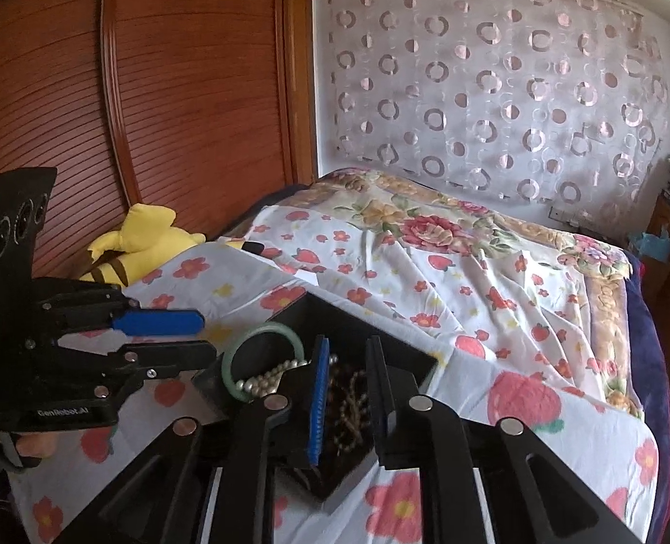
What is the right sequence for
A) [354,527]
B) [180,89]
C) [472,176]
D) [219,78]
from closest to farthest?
[354,527] < [180,89] < [219,78] < [472,176]

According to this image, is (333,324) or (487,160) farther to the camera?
(487,160)

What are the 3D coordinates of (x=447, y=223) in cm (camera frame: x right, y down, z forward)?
(41.1, -18.0, 102.9)

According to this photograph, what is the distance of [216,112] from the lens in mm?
850

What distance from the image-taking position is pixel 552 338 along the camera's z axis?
0.544m

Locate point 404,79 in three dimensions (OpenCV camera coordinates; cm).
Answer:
(43.3, -123.6, 157.7)

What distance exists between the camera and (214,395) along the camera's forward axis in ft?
0.619

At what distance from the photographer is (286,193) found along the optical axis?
1.216m

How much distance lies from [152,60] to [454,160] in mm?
1738

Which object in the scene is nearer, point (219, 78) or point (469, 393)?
point (469, 393)

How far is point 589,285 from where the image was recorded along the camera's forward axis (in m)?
0.690

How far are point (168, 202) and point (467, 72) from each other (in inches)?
67.28

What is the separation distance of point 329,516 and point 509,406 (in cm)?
17.5

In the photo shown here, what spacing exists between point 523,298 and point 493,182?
1.271 m

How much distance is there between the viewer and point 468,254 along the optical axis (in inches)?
33.65

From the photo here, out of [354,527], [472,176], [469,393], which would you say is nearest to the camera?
[354,527]

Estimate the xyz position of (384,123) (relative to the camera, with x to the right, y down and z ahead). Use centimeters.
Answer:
(32.9, -101.7, 183.2)

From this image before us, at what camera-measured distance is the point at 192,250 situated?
17.30 inches

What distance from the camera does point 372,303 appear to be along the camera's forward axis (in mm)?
589

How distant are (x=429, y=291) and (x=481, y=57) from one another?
1.531 metres

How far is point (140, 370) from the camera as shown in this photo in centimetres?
11.9

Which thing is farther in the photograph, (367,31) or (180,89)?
(367,31)

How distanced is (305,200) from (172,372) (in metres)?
1.021
